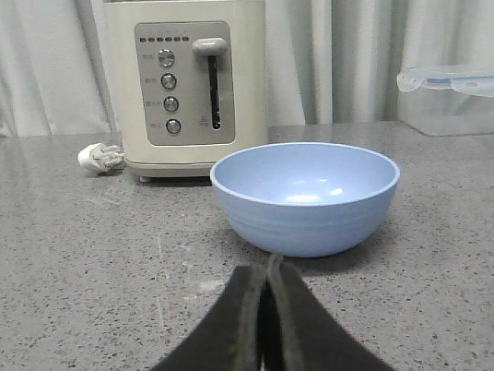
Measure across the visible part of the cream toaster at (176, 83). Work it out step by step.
Real span: about 13.9 cm
Opposite edges: (115, 85), (264, 82)
Span in the image = sqrt((264 - 115)^2 + (85 - 82)^2) = 149 px
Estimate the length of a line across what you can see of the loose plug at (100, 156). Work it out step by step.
Real span: about 3.2 cm
Opposite edges: (100, 143), (100, 172)
Span in the image = 172 - 143 = 29 px
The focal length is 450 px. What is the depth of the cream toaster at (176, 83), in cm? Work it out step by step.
Distance = focal length * real span / span in the image = 450 * 13.9 / 149 = 42.0 cm
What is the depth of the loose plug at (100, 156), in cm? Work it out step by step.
Distance = focal length * real span / span in the image = 450 * 3.2 / 29 = 49.7 cm
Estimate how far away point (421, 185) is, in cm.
43.9
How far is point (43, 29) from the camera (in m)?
0.62
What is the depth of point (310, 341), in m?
0.08
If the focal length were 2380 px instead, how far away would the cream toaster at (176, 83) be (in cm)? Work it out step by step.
Distance = focal length * real span / span in the image = 2380 * 13.9 / 149 = 222.0 cm
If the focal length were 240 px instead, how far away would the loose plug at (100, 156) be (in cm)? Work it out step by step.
Distance = focal length * real span / span in the image = 240 * 3.2 / 29 = 26.5 cm
